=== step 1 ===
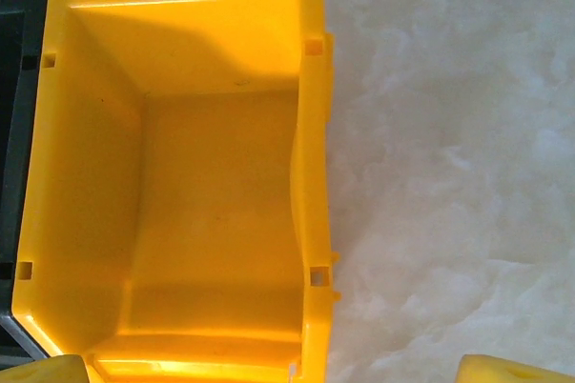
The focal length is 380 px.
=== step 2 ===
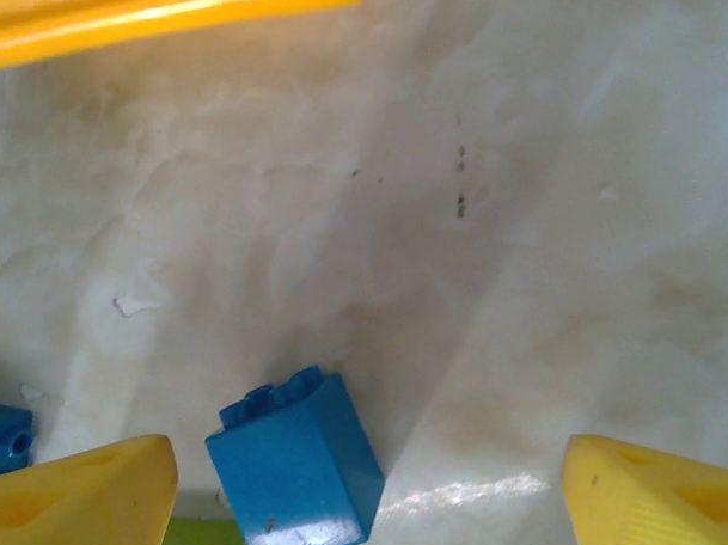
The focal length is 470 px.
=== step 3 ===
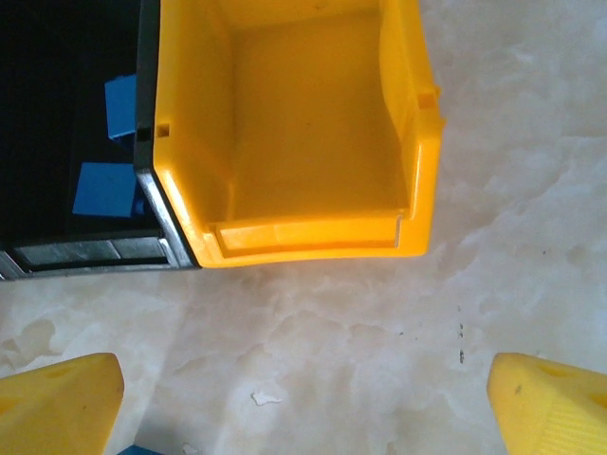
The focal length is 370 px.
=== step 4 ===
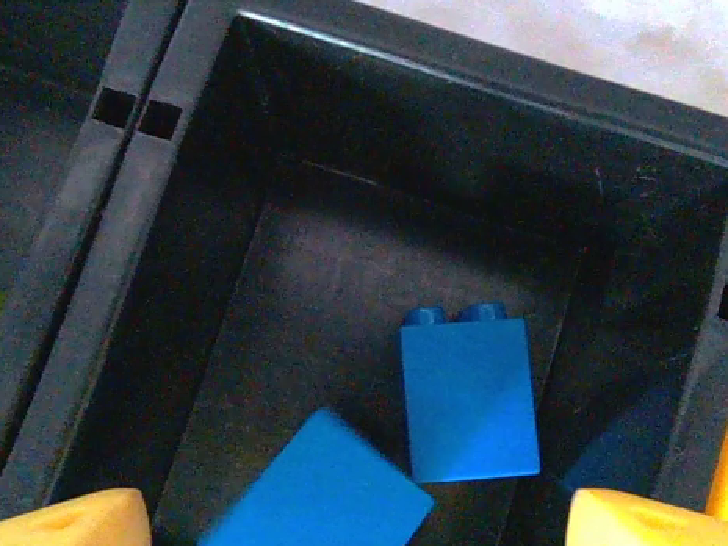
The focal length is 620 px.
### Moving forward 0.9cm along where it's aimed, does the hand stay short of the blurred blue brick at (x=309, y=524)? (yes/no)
Yes

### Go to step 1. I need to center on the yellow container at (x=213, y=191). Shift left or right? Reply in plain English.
Should be left.

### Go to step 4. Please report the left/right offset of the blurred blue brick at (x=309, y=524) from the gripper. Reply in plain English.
Close to 1cm left.

